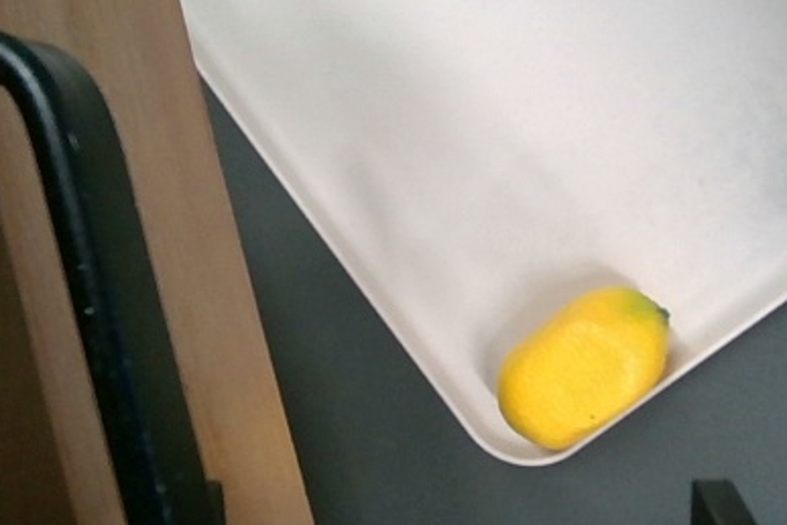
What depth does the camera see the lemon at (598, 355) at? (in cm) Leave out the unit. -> 32.7
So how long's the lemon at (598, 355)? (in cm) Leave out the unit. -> 8.2
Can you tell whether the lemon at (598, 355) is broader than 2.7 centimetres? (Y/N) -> Y
